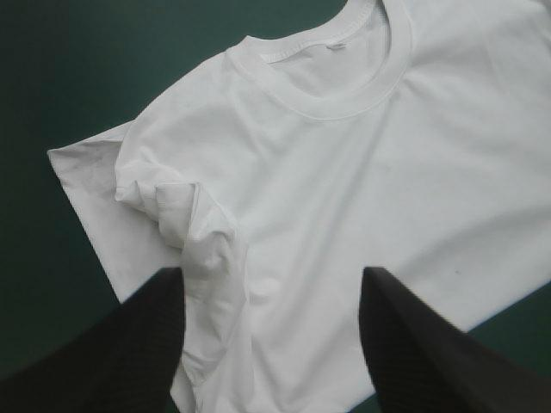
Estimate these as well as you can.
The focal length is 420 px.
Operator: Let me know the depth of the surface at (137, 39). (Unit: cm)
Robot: 39.4 cm
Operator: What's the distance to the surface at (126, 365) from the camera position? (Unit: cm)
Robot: 7.6 cm
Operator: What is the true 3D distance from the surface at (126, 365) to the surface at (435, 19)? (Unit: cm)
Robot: 44.1 cm
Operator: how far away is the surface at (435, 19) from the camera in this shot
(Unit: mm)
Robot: 425 mm
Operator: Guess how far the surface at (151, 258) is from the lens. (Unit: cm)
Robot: 35.1 cm
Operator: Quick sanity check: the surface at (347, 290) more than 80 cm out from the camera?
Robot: no
